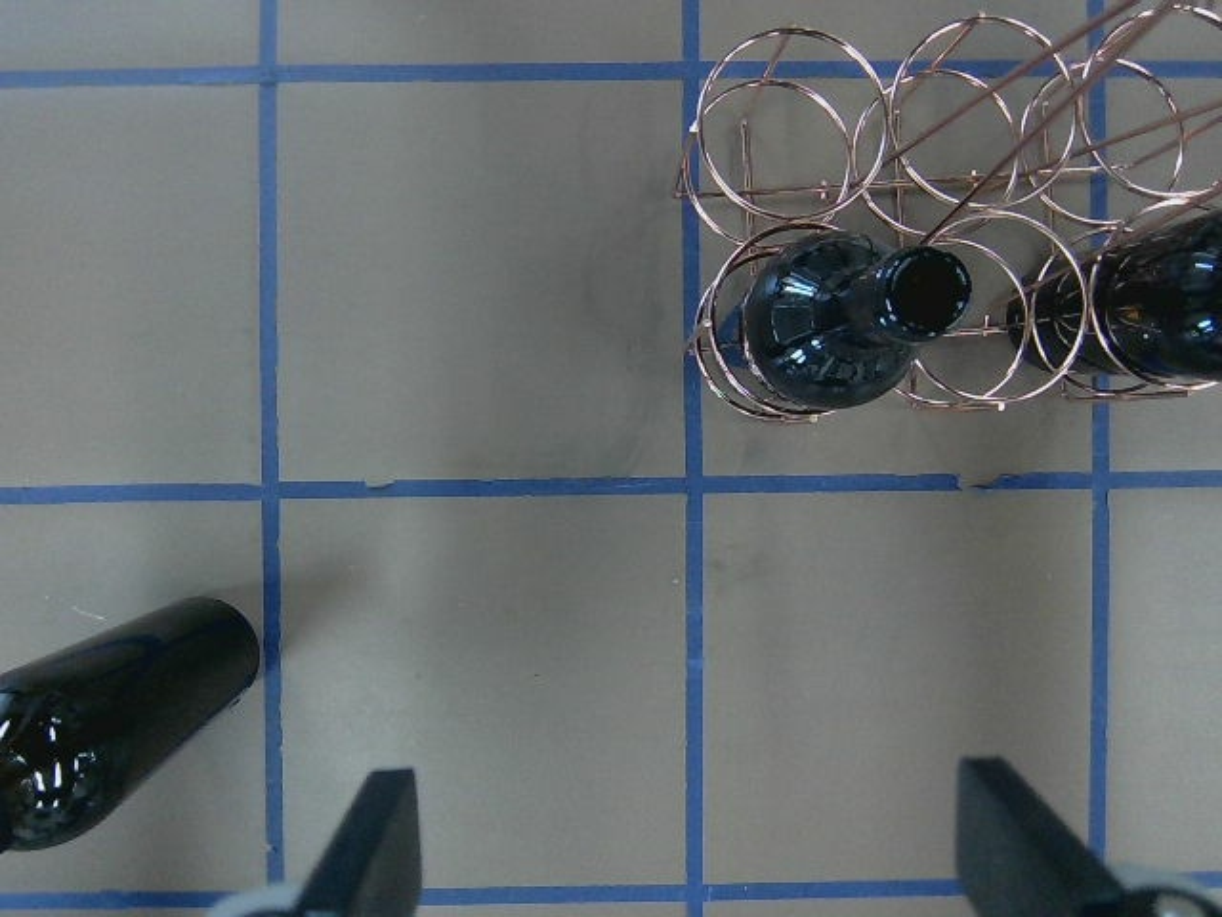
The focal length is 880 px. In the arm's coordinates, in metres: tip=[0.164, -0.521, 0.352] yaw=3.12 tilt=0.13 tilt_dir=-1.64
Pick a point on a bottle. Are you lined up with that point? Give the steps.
Bottle: pixel (100, 711)
Where the gripper would land: (636, 580)
Error right in the image ≈ -0.217 m
Error up in the image ≈ -0.031 m
Image right, in the arm's axes = (cos(yaw), sin(yaw)) = (cos(3.12), sin(3.12)) = (-1.000, 0.022)
Image up, in the arm's axes = (-sin(yaw), cos(yaw)) = (-0.022, -1.000)
Move = error right * image right + error up * image up = -0.217 * (-1.000, 0.022) + (-0.031) * (-0.022, -1.000) = (0.218, 0.026) m
New position = tip + move = (0.164, -0.521) + (0.218, 0.026) = (0.382, -0.495) m
Distance to move = sqrt(0.218^2 + 0.026^2) = 0.220 m
Lined up (within 0.02 m)? 0.220 >= 0.02, so no
